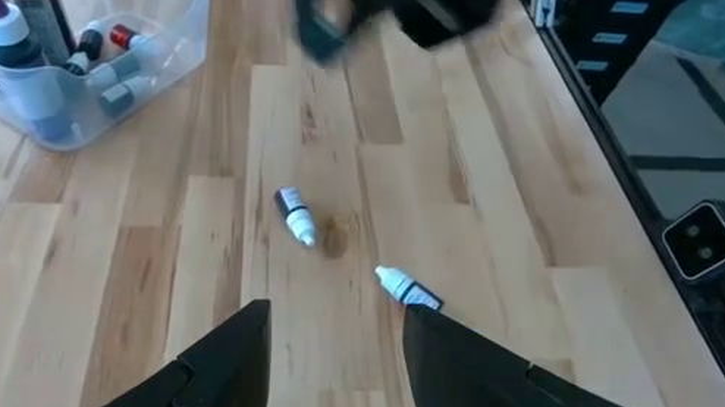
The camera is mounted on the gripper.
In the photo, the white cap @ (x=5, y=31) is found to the left of the gripper.
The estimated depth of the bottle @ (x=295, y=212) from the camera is 34.5 centimetres.
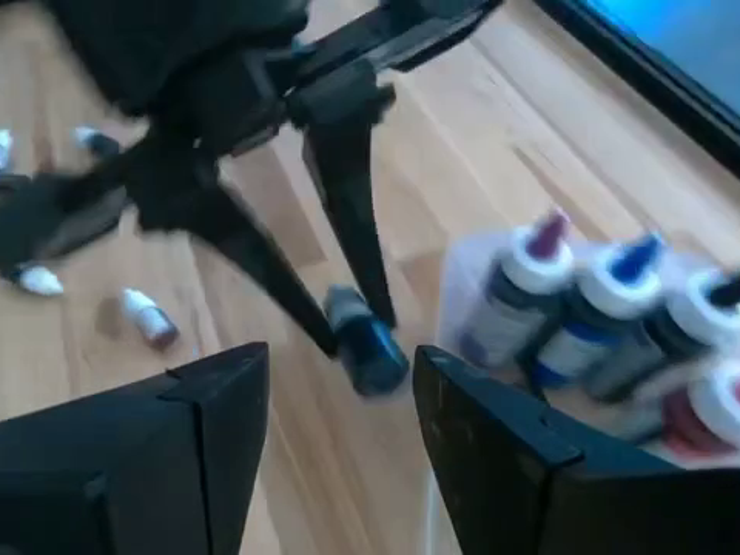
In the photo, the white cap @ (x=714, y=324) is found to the right of the gripper.
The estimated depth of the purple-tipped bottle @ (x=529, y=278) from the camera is 22.3 centimetres.
